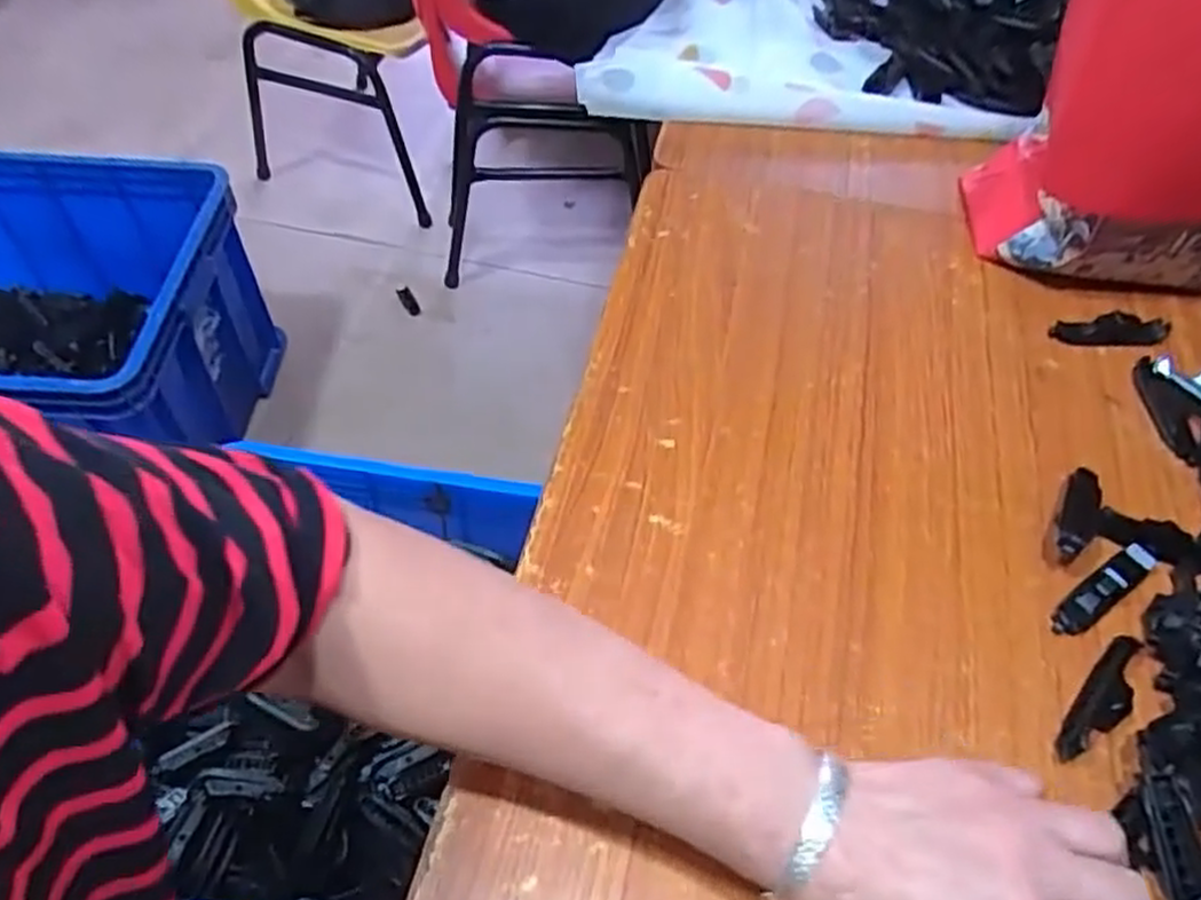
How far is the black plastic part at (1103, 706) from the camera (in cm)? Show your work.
Edges: (1135, 638), (1064, 762)
True size ≈ 7.3 cm
Size in the image = √((1135 − 1064)² + (762 − 638)²) = 143 px
Focal length ≈ 830 px
Distance = focal length × true size ÷ size in the image = 830 × 7.3 ÷ 143 = 42.4 cm
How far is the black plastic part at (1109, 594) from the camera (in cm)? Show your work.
Edges: (1054, 632), (1147, 550)
True size ≈ 6.9 cm
Size in the image = √((1147 − 1054)² + (632 − 550)²) = 124 px
Distance = focal length × true size ÷ size in the image = 830 × 6.9 ÷ 124 = 46.2 cm
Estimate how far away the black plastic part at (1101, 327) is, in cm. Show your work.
Edges: (1048, 328), (1171, 328)
True size ≈ 8.5 cm
Size in the image = 1171 − 1048 = 123 px
Distance = focal length × true size ÷ size in the image = 830 × 8.5 ÷ 123 = 57.4 cm
